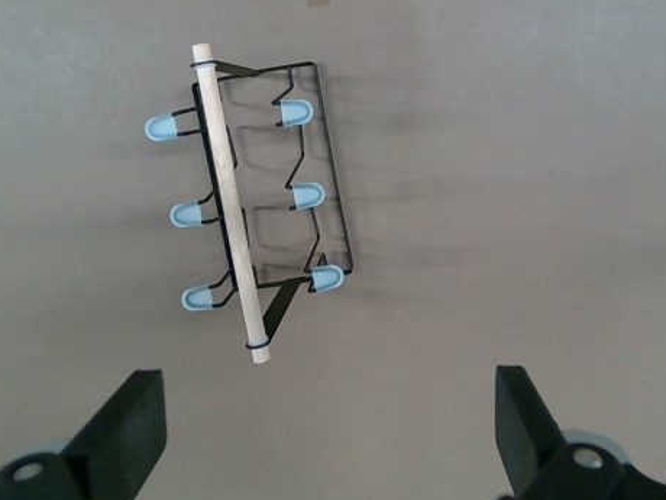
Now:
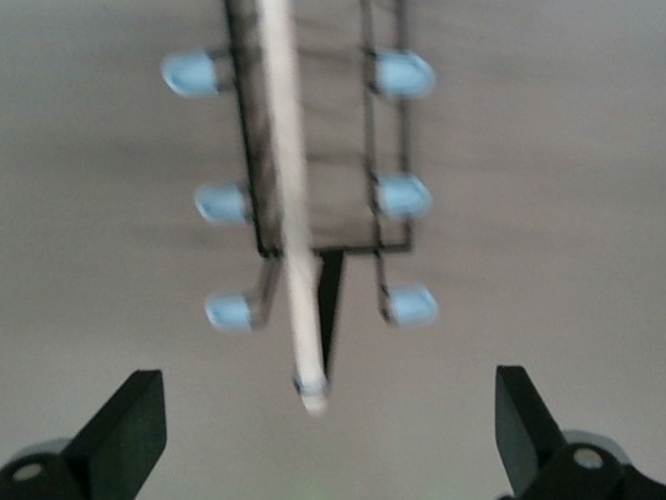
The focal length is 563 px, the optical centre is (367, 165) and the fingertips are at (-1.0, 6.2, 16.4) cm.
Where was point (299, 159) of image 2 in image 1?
[229, 168]
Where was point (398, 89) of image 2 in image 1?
[293, 120]
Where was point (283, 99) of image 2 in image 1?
[213, 128]
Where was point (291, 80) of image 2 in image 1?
[217, 114]
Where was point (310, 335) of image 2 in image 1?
[250, 298]
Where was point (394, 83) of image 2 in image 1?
[289, 117]
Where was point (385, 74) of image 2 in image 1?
[284, 113]
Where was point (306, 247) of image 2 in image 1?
[241, 231]
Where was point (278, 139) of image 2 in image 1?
[215, 157]
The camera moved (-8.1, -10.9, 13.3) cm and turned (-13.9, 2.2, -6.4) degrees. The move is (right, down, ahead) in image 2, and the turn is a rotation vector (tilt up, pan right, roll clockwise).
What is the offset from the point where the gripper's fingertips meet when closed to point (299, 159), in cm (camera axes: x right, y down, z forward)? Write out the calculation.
Match in image 1: (229, 168)
Lens distortion: small
Without the rotation = (229, 168) rotated by (13.9, -2.2, 6.4) degrees = (209, 11)
Parallax in y = 11 - 159 = -148 px
Pixels from centre = 11 - 165 = -154 px
Depth = (focal length · move down - pixels from centre · move ahead) / parallax = (563 · (-10.9) - (-154) · 13.3) / (-148) = (-6136.7 - (-2048.2)) / (-148) = -4088.5 / (-148) = 27.6 cm
Right of the camera = (x - centre x) · depth / focal length = (299 - 367) · 27.6 / 563 = -3.3 cm
Down from the camera = (y - centre y) · depth / focal length = (159 - 165) · 27.6 / 563 = -0.3 cm
Offset = (right, down, depth) - fingertips = (-3.3, -0.3, 27.6) - (-1.0, 6.2, 16.4) = (-2.3, -6.5, 11.2) cm
Between the fingers? no
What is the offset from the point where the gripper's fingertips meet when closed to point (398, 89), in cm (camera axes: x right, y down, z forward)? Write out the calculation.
Match in image 1: (293, 120)
Lens distortion: small
Without the rotation = (293, 120) rotated by (13.9, -2.2, 6.4) degrees = (280, -33)
Parallax in y = -33 - 89 = -122 px
Pixels from centre = -33 - 165 = -198 px
Depth = (focal length · move down - pixels from centre · move ahead) / parallax = (563 · (-10.9) - (-198) · 13.3) / (-122) = (-6136.7 - (-2633.4)) / (-122) = -3503.3 / (-122) = 28.7 cm
Right of the camera = (x - centre x) · depth / focal length = (398 - 367) · 28.7 / 563 = 1.6 cm
Down from the camera = (y - centre y) · depth / focal length = (89 - 165) · 28.7 / 563 = -3.9 cm
Offset = (right, down, depth) - fingertips = (1.6, -3.9, 28.7) - (-1.0, 6.2, 16.4) = (2.6, -10.1, 12.3) cm
Between the fingers? no
